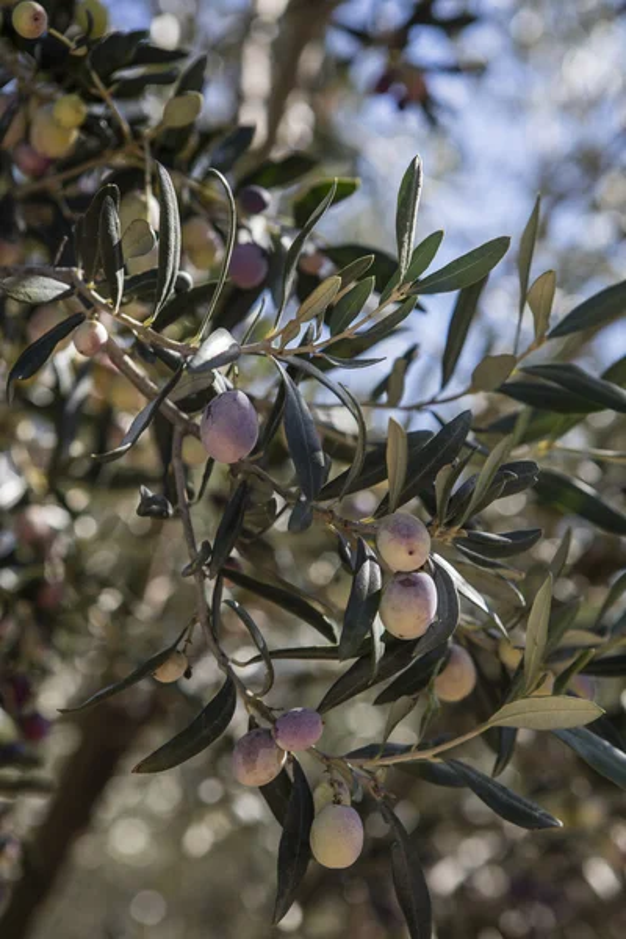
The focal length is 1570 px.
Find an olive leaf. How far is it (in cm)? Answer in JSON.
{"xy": [295, 842], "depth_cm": 46.8}
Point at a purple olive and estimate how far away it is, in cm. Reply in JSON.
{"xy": [229, 428], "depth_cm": 44.6}
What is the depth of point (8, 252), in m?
0.612
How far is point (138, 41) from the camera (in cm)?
59.4
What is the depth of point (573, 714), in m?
0.459
